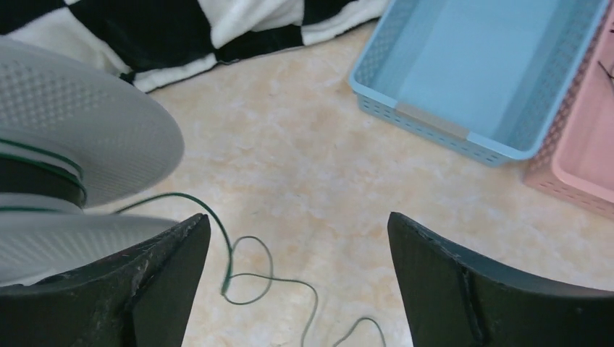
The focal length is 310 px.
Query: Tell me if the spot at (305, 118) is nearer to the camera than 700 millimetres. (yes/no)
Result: yes
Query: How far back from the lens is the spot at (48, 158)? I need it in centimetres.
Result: 14.9 centimetres
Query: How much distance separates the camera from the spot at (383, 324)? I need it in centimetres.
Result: 37.2 centimetres
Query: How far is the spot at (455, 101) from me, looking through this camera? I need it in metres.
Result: 0.415 metres
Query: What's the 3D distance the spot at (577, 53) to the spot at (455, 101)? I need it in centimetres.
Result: 12.8 centimetres
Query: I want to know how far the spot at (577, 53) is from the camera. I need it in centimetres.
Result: 32.3 centimetres
